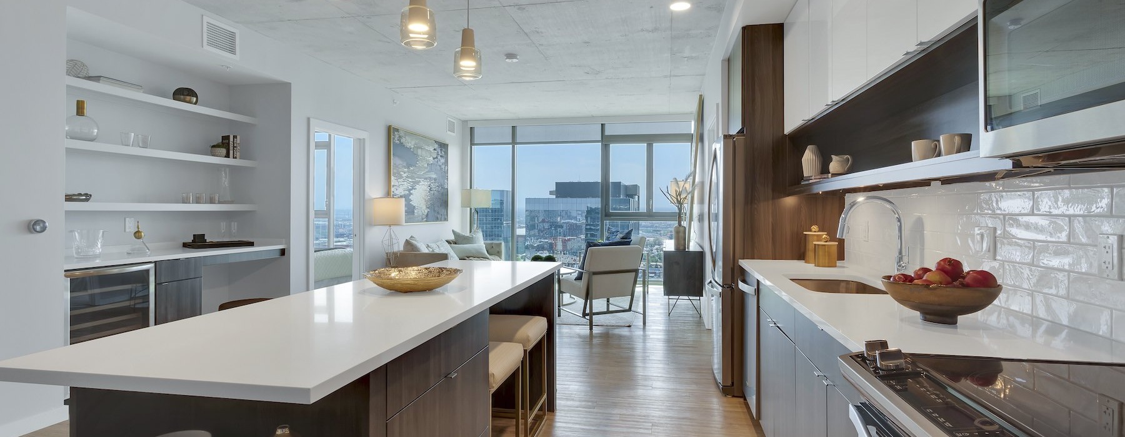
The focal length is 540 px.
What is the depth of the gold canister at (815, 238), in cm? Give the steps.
Endpoints: (813, 225), (813, 263)
True size ≈ 21.3 cm
Size in pixels = 263 − 225 = 38 px
Depth = focal length × true size / size in pixels = 540 × 21.3 / 38 = 302.7 cm
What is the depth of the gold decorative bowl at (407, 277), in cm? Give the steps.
Endpoints: (364, 274), (459, 274)
True size ≈ 36.0 cm
Size in pixels = 459 − 364 = 95 px
Depth = focal length × true size / size in pixels = 540 × 36.0 / 95 = 204.6 cm
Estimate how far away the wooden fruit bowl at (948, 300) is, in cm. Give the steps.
Endpoints: (881, 282), (1002, 292)
True size ≈ 30.9 cm
Size in pixels = √((1002 − 881)² + (292 − 282)²) = 121 px
Depth = focal length × true size / size in pixels = 540 × 30.9 / 121 = 137.9 cm
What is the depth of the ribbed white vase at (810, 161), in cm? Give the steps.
Endpoints: (812, 144), (812, 177)
True size ≈ 17.2 cm
Size in pixels = 177 − 144 = 33 px
Depth = focal length × true size / size in pixels = 540 × 17.2 / 33 = 281.5 cm
